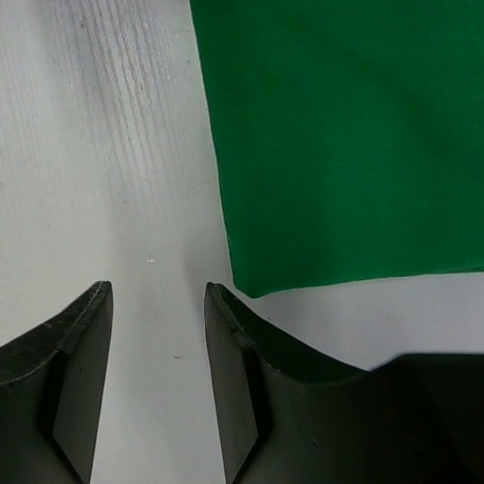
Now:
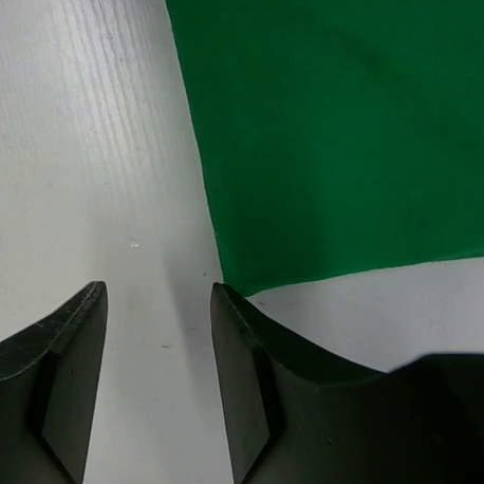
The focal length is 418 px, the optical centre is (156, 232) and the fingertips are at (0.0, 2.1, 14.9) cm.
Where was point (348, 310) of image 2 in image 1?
[353, 315]
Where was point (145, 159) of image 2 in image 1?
[162, 180]
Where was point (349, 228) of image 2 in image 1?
[354, 240]
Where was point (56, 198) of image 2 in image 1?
[78, 215]
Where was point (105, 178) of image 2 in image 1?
[124, 197]
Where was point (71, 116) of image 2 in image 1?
[93, 139]
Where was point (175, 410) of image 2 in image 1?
[187, 414]
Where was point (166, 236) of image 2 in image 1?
[181, 252]
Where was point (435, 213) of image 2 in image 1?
[438, 229]
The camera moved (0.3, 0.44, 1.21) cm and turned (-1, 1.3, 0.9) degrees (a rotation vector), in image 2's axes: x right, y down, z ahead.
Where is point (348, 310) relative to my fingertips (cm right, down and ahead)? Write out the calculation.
Match in image 1: (353, 315)
Lens distortion: small
Corrected for the turn = (353, 315) rotated by (1, -1.3, -0.9) degrees = (342, 304)
Disparity in x = 342 - 348 = -6 px, too small to triangulate
Depth ≈ 18.0 cm
Right of the camera = (x - centre x) × depth / focal length = (348 - 156) × 18.0 / 418 = 8.3 cm
Down from the camera = (y - centre y) × depth / focal length = (310 - 232) × 18.0 / 418 = 3.4 cm
Offset = (right, down, depth) - fingertips = (8.3, 3.4, 18.0) - (0.0, 2.1, 14.9) = (8.3, 1.3, 3.1) cm
Is that point where the fingertips would close? no
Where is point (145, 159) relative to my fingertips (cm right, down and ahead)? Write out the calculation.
Match in image 1: (162, 180)
Lens distortion: small
Corrected for the turn = (162, 180) rotated by (1, -1.3, -0.9) degrees = (152, 173)
Disparity in y = 173 - 159 = 14 px
Pixels from centre = 173 - 232 = -59 px
Depth = (focal length × move down - pixels from centre × move ahead) / disparity = (418 × 0.44 - (-59) × 1.21) / 14 = (183.92 - (-71.39)) / 14 = 255.31 / 14 = 18.2 cm
Right of the camera = (x - centre x) × depth / focal length = (145 - 156) × 18.2 / 418 = -0.5 cm
Down from the camera = (y - centre y) × depth / focal length = (159 - 232) × 18.2 / 418 = -3.2 cm
Offset = (right, down, depth) - fingertips = (-0.5, -3.2, 18.2) - (0.0, 2.1, 14.9) = (-0.5, -5.3, 3.3) cm
Is that point where the fingertips would close? no
